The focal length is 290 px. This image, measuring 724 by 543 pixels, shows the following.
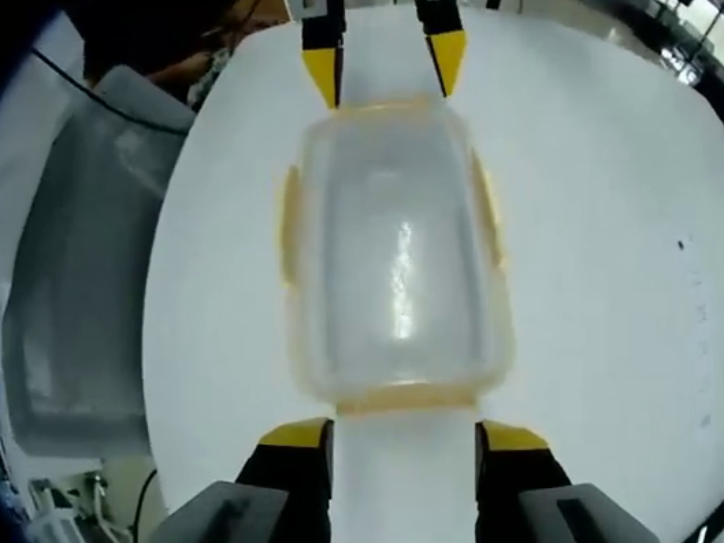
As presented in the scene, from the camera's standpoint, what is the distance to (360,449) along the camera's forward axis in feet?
0.581

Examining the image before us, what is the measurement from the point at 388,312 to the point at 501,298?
8.3cm

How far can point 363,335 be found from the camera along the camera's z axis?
20.0 centimetres

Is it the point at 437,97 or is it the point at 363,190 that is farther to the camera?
the point at 437,97

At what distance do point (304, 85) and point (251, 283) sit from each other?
0.804 feet

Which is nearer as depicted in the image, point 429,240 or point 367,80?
point 429,240

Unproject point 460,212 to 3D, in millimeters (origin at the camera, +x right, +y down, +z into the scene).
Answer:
(76, -47, 215)

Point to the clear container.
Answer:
(394, 257)

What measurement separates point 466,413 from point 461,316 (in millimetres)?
69

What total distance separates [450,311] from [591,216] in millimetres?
162

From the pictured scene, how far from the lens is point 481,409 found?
17.2cm

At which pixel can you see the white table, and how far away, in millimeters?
[606,278], 179 millimeters

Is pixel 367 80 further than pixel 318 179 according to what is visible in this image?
Yes

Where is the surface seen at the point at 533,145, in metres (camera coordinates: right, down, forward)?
(0.159, -0.126, 0.226)

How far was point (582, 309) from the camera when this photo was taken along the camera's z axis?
177 mm

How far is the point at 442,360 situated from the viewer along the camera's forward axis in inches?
7.34

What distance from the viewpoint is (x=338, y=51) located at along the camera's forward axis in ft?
0.455

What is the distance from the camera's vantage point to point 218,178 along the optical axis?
271 mm

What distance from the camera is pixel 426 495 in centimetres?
15.8
